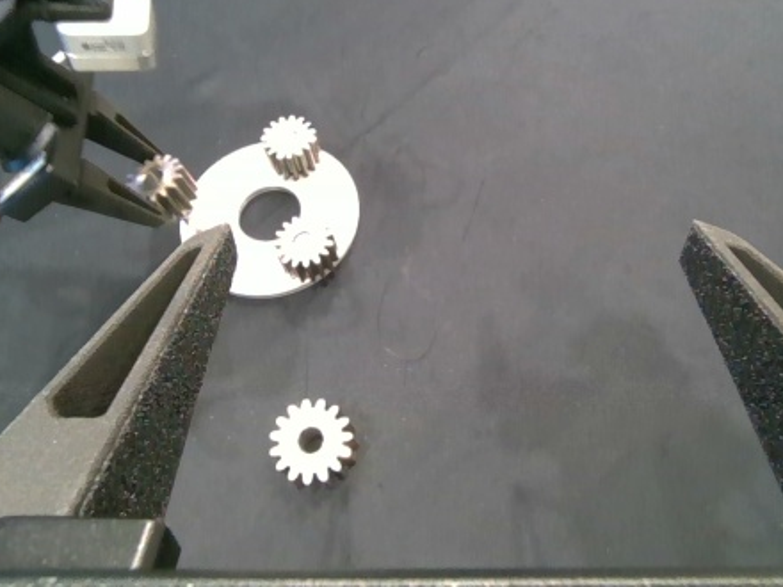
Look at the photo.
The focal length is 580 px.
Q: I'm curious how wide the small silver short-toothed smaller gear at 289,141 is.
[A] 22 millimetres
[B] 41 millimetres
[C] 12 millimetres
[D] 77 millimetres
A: [B]
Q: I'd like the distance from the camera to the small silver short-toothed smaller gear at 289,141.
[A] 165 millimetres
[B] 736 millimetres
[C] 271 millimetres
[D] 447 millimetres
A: [D]
